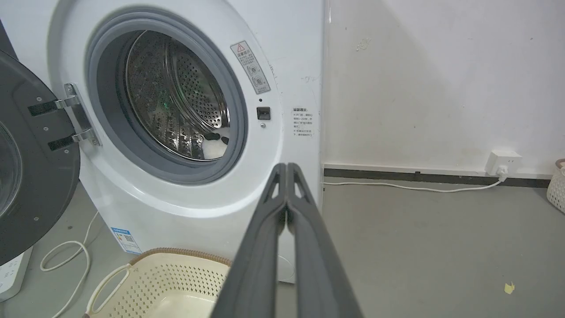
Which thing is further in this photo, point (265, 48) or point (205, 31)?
point (205, 31)

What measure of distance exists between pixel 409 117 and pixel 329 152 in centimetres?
33.1

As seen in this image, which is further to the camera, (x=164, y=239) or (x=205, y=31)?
(x=164, y=239)

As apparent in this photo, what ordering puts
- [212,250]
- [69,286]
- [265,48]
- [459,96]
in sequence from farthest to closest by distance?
1. [459,96]
2. [69,286]
3. [212,250]
4. [265,48]

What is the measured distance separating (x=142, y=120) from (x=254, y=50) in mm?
382

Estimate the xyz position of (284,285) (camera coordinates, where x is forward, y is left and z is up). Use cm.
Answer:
(57.4, -0.7, -34.2)

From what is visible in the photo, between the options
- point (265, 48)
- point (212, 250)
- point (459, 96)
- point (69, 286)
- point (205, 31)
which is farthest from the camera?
point (459, 96)

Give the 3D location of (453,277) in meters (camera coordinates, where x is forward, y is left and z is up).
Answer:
(0.564, -0.469, -0.327)

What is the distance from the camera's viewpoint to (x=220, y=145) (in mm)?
600

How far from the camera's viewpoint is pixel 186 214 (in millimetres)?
514

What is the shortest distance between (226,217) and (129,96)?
0.362 meters

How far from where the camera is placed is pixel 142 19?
333 millimetres

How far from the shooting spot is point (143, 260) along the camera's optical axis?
0.520 m

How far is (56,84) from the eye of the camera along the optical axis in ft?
1.381

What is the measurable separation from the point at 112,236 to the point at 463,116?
1.356 meters

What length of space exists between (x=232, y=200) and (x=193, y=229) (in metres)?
0.147

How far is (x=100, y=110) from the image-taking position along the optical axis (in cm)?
44.0

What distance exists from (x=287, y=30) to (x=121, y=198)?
1.836 ft

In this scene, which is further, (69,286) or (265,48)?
(69,286)

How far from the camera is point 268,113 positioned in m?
0.362

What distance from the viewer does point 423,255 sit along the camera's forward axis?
630mm

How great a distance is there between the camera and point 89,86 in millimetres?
415

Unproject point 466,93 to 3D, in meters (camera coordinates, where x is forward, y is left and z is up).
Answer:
(0.728, -0.644, 0.221)
